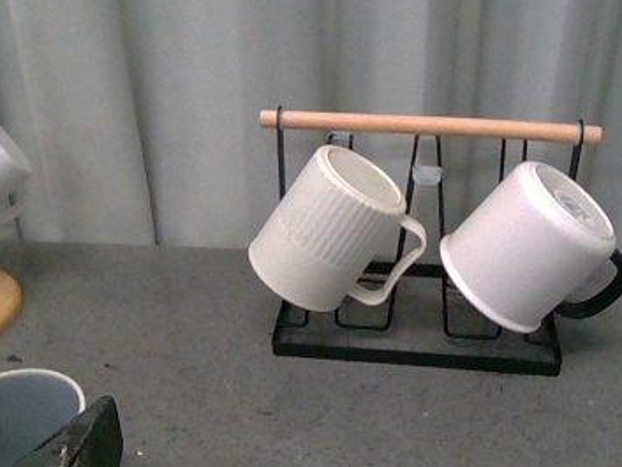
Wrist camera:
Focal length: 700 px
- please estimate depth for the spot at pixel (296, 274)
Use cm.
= 49.3
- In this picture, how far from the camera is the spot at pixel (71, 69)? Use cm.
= 62.0
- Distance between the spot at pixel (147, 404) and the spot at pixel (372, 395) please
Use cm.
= 16.5
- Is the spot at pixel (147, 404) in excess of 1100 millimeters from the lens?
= Nope.
